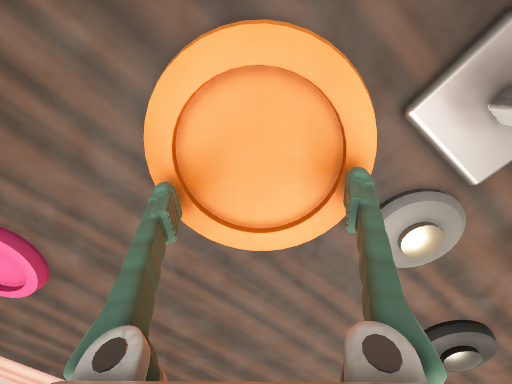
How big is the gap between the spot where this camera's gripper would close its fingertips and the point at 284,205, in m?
0.031

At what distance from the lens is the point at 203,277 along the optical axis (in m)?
0.250

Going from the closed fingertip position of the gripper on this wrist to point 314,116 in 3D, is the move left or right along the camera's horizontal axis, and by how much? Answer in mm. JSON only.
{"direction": "right", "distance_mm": 39}

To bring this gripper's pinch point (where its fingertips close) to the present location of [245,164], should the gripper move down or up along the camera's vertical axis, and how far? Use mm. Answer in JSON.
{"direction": "up", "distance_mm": 22}

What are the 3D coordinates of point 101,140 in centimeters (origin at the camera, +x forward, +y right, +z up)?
(18.5, -12.5, 4.2)

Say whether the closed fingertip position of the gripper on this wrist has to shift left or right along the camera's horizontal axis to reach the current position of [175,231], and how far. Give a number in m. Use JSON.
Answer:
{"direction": "left", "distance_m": 0.056}

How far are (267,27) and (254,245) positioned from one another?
0.537 feet

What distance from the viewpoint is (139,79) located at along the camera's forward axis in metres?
0.163

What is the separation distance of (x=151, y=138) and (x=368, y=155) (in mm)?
159

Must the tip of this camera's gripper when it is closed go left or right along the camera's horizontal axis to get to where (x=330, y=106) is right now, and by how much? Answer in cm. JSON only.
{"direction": "right", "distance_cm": 4.9}

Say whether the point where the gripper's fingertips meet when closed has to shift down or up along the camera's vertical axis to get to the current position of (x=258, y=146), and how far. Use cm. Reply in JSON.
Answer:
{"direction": "up", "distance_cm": 3.5}

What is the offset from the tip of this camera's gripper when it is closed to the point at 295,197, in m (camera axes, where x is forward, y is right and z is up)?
(0.015, 0.031, -0.004)

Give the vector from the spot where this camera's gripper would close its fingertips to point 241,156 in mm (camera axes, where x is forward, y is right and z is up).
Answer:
(1, -14, 28)

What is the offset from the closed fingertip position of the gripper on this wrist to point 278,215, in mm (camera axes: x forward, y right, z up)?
(24, 17, -20)

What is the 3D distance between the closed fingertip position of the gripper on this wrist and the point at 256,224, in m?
0.041

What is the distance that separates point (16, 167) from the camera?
20.0cm

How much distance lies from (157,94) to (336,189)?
0.481 feet

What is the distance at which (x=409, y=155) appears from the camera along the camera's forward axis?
179mm

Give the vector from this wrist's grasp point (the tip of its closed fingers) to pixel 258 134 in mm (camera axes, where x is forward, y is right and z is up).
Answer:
(-7, -1, 43)

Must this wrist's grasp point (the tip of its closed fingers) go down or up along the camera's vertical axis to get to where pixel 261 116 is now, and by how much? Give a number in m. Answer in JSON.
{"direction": "up", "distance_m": 0.055}
